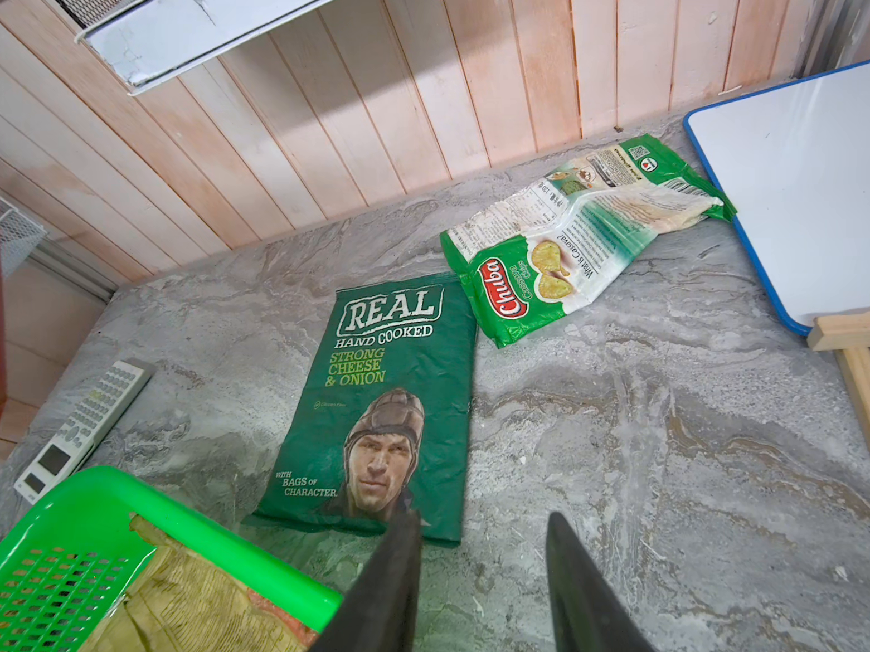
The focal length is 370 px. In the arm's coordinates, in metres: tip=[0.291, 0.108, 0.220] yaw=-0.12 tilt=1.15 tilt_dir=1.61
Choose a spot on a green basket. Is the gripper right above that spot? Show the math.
Green basket: pixel (63, 565)
Where the gripper would land: (583, 592)
Gap right in the picture ≈ -0.428 m
Gap up in the picture ≈ 0.016 m
Picture right, in the arm's axes = (cos(yaw), sin(yaw)) = (cos(-0.12), sin(-0.12)) = (0.993, -0.120)
Picture up, in the arm's axes = (-sin(yaw), cos(yaw)) = (0.120, 0.993)
Move = gap right × picture right + gap up × picture up = -0.428 × (0.993, -0.120) + 0.016 × (0.120, 0.993) = (-0.423, 0.067) m
Target = tip + move = (0.291, 0.108) + (-0.423, 0.067) = (-0.132, 0.175) m
Distance to move = √((-0.423)² + 0.067²) = 0.428 m
Lined up (within 0.02 m)? 0.428 ≥ 0.02, so no
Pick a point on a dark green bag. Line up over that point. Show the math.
Dark green bag: pixel (372, 458)
Where the gripper would land: (583, 592)
Gap right in the picture ≈ -0.169 m
Gap up in the picture ≈ 0.091 m
Picture right, in the arm's axes = (cos(yaw), sin(yaw)) = (cos(-0.12), sin(-0.12)) = (0.993, -0.120)
Picture up, in the arm's axes = (-sin(yaw), cos(yaw)) = (0.120, 0.993)
Move = gap right × picture right + gap up × picture up = -0.169 × (0.993, -0.120) + 0.091 × (0.120, 0.993) = (-0.157, 0.111) m
Target = tip + move = (0.291, 0.108) + (-0.157, 0.111) = (0.134, 0.219) m
Distance to move = √((-0.157)² + 0.111²) = 0.192 m
Already lined up (within 0.02 m)? 0.192 ≥ 0.02, so no
